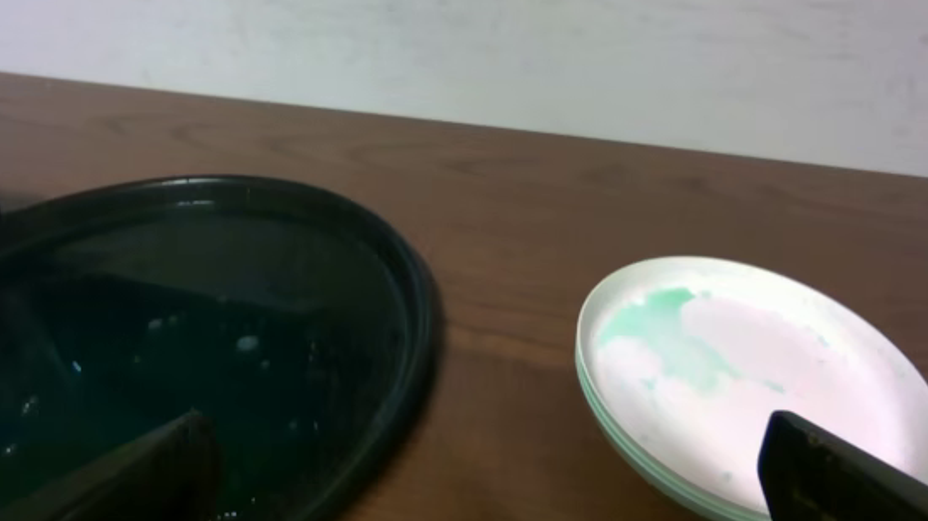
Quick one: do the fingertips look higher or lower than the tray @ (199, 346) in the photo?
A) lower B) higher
A

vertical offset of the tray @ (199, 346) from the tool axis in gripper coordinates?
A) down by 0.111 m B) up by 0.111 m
A

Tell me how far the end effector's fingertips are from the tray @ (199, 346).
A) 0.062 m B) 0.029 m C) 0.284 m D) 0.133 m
C

